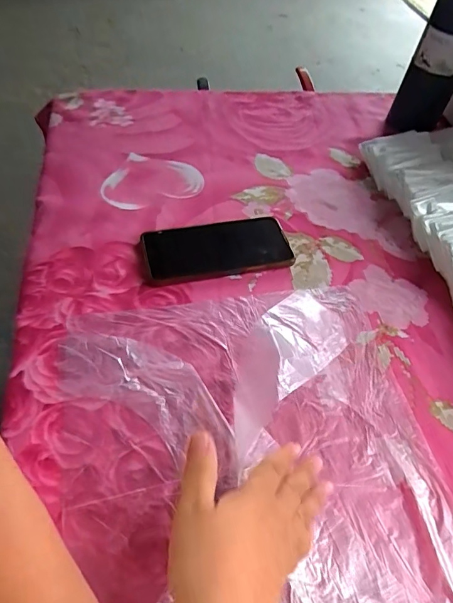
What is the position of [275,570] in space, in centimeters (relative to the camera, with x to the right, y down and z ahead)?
(2.6, 14.5, 22.6)

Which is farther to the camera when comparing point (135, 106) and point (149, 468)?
point (135, 106)

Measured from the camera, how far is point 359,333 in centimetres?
42.4

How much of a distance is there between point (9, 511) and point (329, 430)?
24.5 centimetres

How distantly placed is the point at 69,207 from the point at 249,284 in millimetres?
238

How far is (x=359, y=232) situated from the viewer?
20.17 inches

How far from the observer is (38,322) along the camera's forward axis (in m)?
0.404

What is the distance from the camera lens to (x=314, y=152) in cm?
58.9

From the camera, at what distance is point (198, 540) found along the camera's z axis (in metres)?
0.222

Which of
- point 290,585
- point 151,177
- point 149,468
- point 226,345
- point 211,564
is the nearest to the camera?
point 211,564

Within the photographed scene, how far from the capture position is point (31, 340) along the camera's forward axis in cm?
39.2

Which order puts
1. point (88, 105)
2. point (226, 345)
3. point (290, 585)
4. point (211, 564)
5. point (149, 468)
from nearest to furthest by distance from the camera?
point (211, 564) → point (290, 585) → point (149, 468) → point (226, 345) → point (88, 105)

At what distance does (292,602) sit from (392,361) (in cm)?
22.4

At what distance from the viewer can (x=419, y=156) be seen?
1.796 feet

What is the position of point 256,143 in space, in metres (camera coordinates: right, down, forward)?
(0.041, -0.218, 0.582)

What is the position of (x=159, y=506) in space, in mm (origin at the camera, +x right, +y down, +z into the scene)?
(-50, 152, 313)

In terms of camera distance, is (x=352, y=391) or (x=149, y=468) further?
(x=352, y=391)

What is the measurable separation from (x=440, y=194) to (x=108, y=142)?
1.380 ft

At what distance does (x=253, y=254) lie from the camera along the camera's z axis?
461mm

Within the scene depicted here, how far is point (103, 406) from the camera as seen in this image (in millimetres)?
356

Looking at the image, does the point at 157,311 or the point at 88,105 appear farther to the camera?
the point at 88,105

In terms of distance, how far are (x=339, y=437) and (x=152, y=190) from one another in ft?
1.160

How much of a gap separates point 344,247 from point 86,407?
0.330 meters
